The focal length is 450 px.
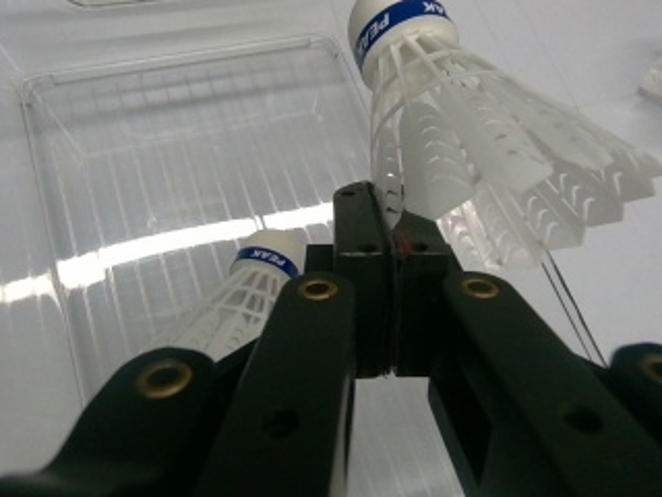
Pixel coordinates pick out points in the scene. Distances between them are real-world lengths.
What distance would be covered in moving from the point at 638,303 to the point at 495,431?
21.0 cm

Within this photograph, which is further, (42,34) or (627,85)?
(627,85)

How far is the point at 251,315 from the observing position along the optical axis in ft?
0.479

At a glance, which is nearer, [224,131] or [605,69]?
[224,131]

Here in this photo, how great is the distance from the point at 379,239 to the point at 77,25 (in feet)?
0.698

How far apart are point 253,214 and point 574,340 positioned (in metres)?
0.163

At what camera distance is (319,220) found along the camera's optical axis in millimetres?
209

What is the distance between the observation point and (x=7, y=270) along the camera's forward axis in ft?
0.596

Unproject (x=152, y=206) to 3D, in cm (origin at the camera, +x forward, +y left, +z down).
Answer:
(19.9, 7.8, -1.8)

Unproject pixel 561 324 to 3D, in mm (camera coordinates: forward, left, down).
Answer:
(211, -111, 36)

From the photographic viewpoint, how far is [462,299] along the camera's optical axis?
3.02 inches

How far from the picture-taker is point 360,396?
0.609 ft

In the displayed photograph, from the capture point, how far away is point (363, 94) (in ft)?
0.776

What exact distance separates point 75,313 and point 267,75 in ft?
0.466

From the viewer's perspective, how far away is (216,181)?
0.208 meters

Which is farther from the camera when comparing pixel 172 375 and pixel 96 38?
pixel 96 38

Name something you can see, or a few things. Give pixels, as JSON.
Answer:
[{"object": "blue-banded cork", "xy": [400, 19]}]

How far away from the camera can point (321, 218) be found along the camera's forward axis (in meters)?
0.209
